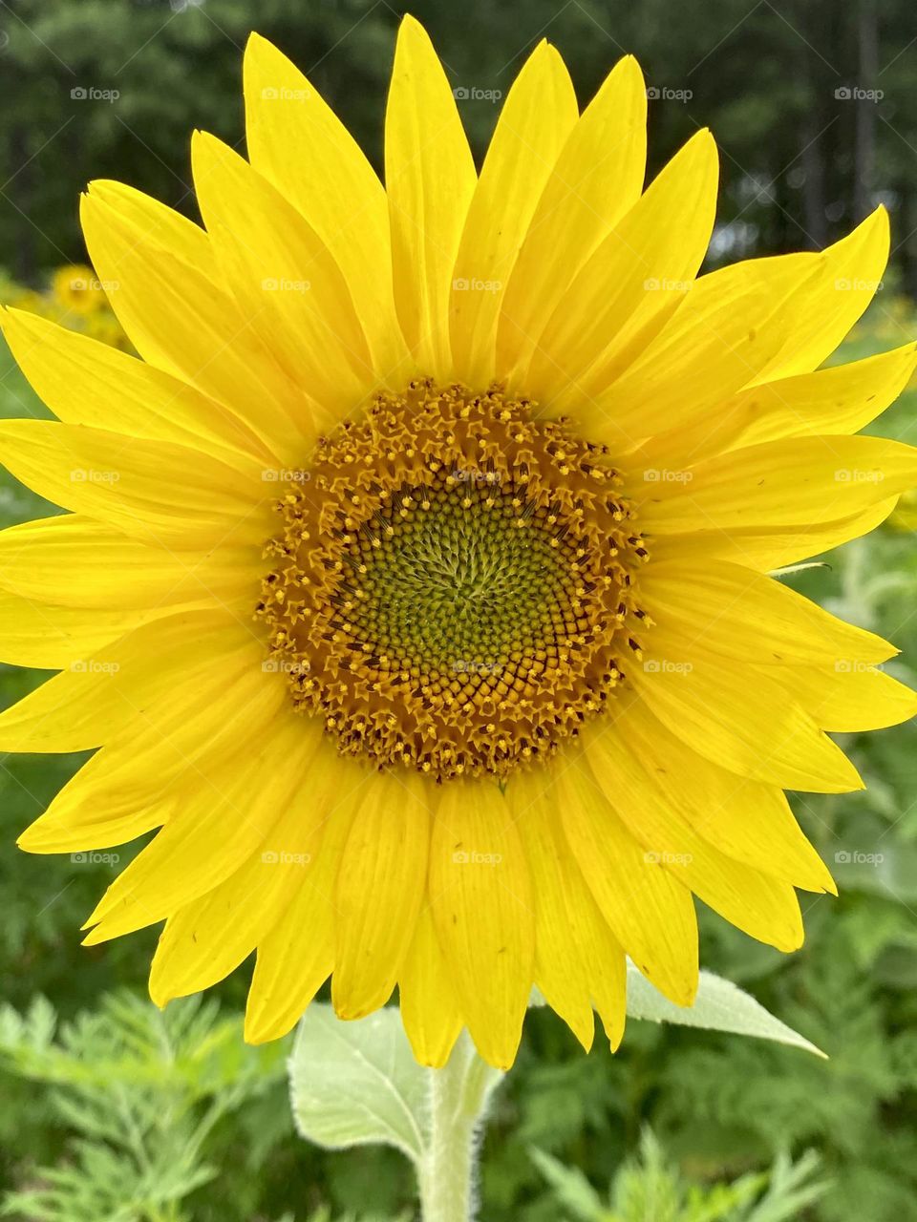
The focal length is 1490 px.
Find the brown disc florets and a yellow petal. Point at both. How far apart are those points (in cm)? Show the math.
Brown disc florets: at (451, 583), depth: about 27.6 cm
Yellow petal: at (424, 193), depth: about 23.4 cm
Difference in the image plane: about 6.1 cm
Depth difference = 27.6 - 23.4 = 4.2 cm
Total distance = sqrt(difference in the image plane^2 + depth difference^2) = sqrt(6.1^2 + 4.2^2) = 7.4 cm
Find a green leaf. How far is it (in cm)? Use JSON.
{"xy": [713, 1009], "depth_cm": 24.7}
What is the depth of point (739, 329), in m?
0.23
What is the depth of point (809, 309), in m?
0.23
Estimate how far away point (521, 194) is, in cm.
23.1
